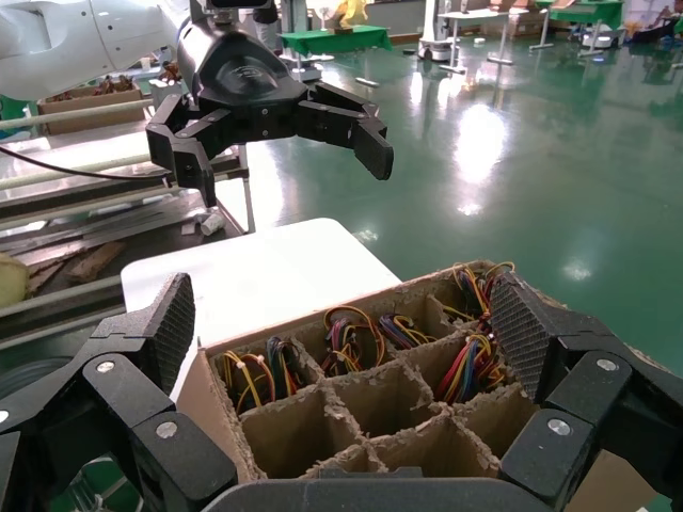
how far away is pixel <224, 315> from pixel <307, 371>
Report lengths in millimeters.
Around 489 mm
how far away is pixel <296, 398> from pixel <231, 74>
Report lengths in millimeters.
Around 300 mm
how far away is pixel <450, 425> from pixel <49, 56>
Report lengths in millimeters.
Around 544 mm
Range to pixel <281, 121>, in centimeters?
Around 32.0 cm
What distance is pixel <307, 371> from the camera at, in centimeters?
Around 48.9 cm
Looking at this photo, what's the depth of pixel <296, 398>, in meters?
Around 0.453 m
